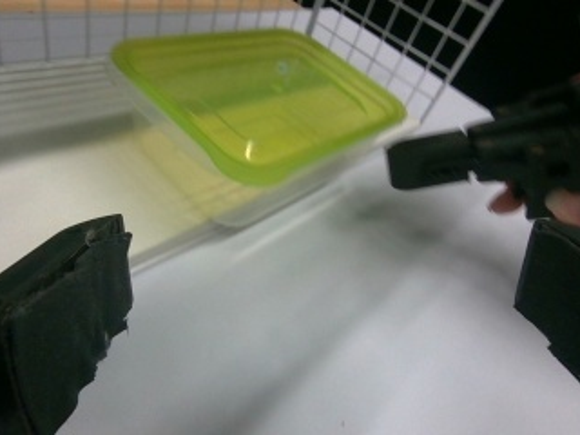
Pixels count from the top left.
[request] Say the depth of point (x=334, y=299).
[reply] Roughly 20.9 cm from the viewpoint.
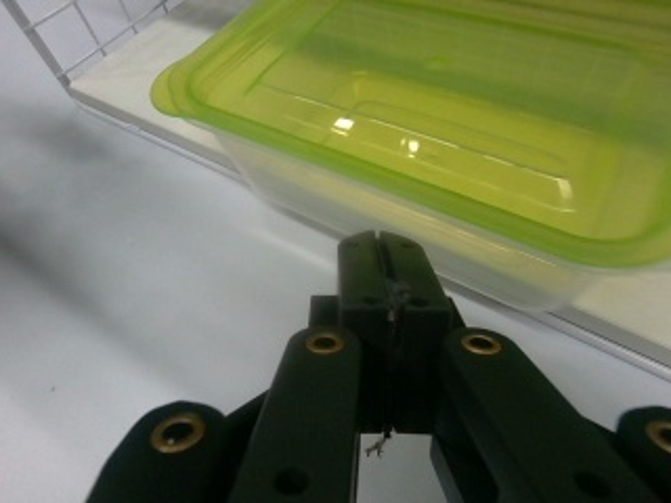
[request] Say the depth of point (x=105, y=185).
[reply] Roughly 21.7 cm from the viewpoint.
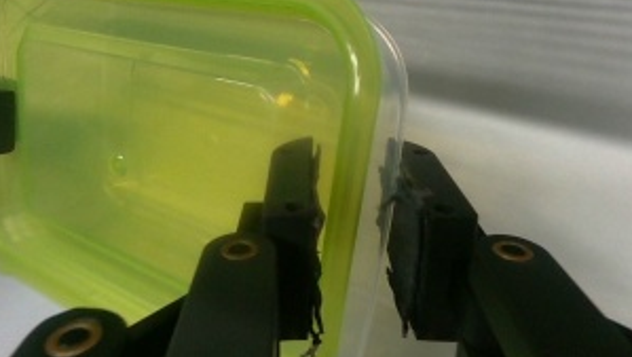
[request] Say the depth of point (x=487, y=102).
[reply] Roughly 17.6 cm from the viewpoint.
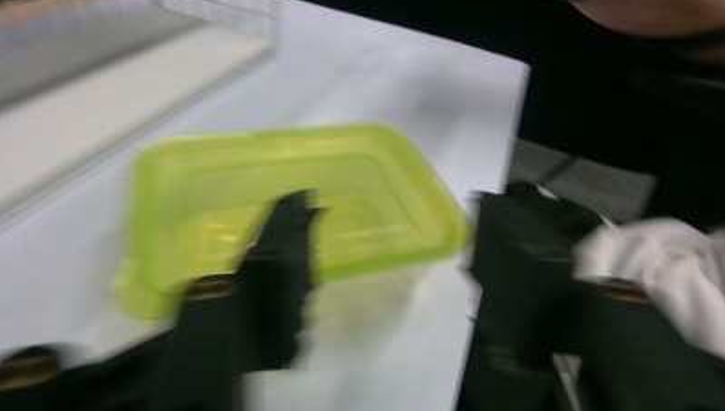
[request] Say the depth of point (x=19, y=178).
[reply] Roughly 22.2 cm from the viewpoint.
